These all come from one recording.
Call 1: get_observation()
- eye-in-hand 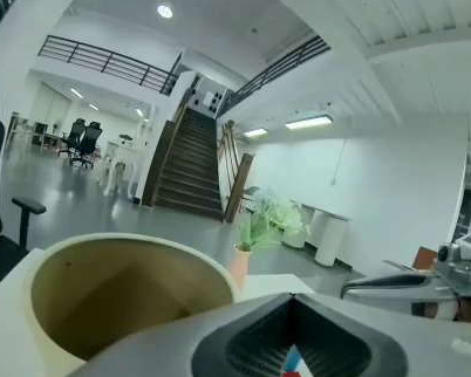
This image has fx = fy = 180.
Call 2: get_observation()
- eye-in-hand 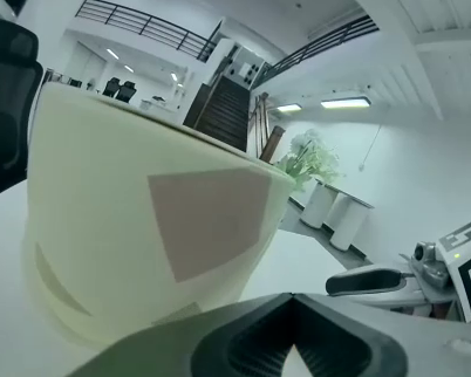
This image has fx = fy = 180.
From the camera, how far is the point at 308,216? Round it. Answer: Seen from the camera, the point at 308,216 lies at a depth of 2.7 metres.
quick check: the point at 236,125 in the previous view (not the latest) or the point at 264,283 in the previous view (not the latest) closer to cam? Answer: Looking at the point at 236,125 in the previous view (not the latest) and the point at 264,283 in the previous view (not the latest), what sits nearer the lens is the point at 264,283 in the previous view (not the latest).
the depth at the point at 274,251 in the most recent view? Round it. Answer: By my estimate, the point at 274,251 in the most recent view is 0.4 metres from the camera.
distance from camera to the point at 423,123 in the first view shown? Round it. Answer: From where the picture was taken, the point at 423,123 in the first view shown is about 1.5 metres away.
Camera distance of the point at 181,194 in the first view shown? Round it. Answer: The distance between the camera and the point at 181,194 in the first view shown comes out to 3.2 metres.
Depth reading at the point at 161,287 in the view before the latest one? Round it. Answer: The distance from the camera to the point at 161,287 in the view before the latest one is 0.2 metres.
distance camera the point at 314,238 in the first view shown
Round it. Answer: The z-distance from the camera to the point at 314,238 in the first view shown is 2.6 metres.
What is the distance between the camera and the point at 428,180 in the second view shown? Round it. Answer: The range from the camera to the point at 428,180 in the second view shown is 1.4 metres.
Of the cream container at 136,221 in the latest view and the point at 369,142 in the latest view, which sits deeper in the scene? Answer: Depth comparison of the cream container at 136,221 in the latest view and the point at 369,142 in the latest view: the farther is the point at 369,142 in the latest view.
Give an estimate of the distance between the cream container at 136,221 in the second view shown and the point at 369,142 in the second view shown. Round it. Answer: The 3D distance between the cream container at 136,221 in the second view shown and the point at 369,142 in the second view shown comes to 3.2 metres.
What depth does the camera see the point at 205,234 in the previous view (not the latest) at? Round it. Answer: In camera coordinates, the point at 205,234 in the previous view (not the latest) has a depth of 2.4 metres.
